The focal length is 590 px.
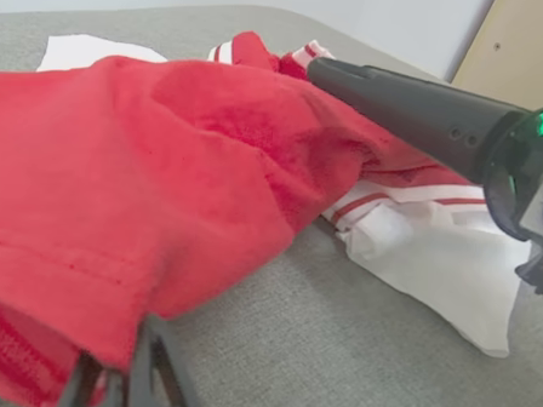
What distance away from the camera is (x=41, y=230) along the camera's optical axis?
0.143m

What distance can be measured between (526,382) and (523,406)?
0.017m

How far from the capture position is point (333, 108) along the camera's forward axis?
0.824ft

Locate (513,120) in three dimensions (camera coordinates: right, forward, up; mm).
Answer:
(76, 221, 25)

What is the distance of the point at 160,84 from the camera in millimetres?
227

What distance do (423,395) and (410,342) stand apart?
2.8cm

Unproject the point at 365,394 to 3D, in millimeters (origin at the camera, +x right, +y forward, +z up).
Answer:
(35, 225, -71)

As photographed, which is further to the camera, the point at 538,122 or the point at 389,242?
the point at 389,242

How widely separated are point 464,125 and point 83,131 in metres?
0.128

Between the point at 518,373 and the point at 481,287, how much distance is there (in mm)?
42

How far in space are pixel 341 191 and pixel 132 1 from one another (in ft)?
1.834

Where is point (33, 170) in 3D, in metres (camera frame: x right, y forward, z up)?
(-0.071, 0.171, 0.011)

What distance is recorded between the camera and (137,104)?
0.209 metres

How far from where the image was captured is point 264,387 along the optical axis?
0.682 ft

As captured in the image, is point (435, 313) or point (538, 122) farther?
point (435, 313)

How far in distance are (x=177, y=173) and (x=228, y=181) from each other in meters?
0.020

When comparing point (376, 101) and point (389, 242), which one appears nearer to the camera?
point (376, 101)

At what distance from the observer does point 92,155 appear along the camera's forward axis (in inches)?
6.95

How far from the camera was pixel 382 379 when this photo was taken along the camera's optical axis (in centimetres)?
23.6

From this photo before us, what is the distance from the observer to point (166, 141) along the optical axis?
20.3 centimetres

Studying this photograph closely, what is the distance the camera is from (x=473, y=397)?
24.8cm
